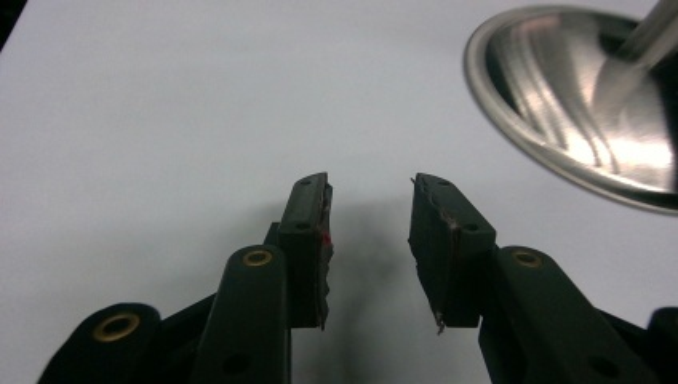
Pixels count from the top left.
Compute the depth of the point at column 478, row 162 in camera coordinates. approx. 14.4cm
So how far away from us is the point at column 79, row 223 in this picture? approx. 12.1cm
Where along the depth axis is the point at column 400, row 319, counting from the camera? approx. 10.7cm
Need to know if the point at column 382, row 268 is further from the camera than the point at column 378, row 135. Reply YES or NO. NO
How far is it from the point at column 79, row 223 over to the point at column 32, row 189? approx. 2.6cm
